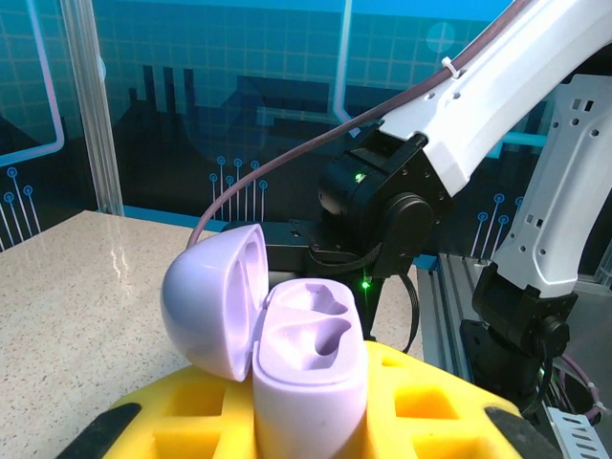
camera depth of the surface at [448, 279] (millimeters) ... 647
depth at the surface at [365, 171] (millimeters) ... 242
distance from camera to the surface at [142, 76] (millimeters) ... 727
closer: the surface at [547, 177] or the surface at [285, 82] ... surface at [547, 177]
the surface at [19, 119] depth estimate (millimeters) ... 631
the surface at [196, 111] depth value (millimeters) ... 734
